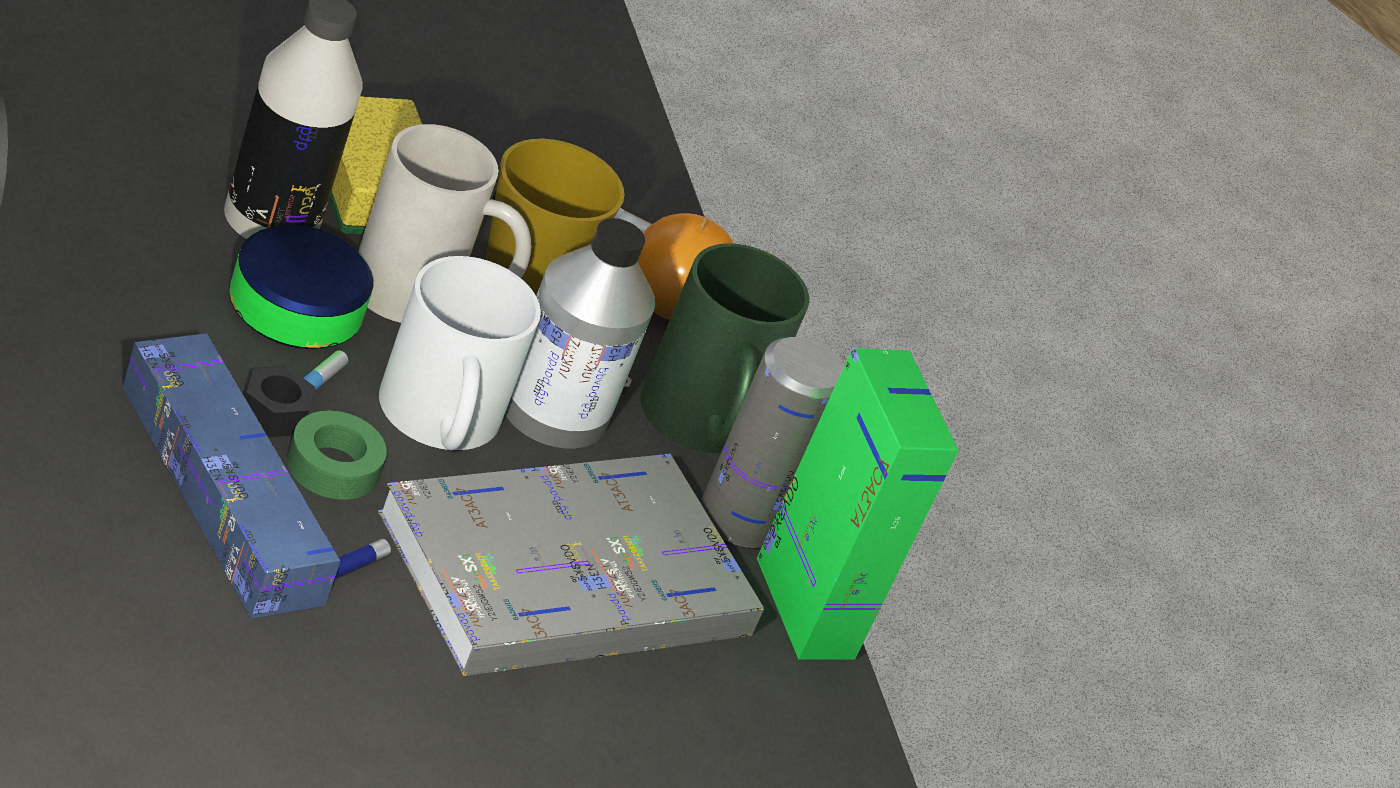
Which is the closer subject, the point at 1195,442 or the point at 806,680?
the point at 806,680

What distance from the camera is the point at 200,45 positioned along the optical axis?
2127 mm

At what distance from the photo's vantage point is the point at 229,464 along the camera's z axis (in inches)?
69.81

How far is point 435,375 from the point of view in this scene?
1.86 meters

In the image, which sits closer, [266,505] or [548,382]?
[266,505]

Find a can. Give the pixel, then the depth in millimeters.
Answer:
(770, 438), 1857 millimeters

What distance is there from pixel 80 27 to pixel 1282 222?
1.95 m

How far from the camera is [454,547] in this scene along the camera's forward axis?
1.80m

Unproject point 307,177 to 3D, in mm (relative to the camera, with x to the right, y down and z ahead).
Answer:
(-245, -135, 1957)

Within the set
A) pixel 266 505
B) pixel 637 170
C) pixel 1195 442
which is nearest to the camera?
pixel 266 505

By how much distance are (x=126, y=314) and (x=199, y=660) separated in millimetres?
283

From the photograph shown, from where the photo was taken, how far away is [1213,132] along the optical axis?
12.486 ft

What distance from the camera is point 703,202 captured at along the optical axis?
3.36 meters

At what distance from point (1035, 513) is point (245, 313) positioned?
4.527 ft

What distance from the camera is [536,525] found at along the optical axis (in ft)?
6.03

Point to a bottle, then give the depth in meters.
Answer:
(297, 125), 1.929 meters

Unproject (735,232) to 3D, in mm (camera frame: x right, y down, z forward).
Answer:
(38, -172, 3340)

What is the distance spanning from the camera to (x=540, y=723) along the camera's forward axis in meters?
1.75

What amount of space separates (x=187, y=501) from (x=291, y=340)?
6.36 inches
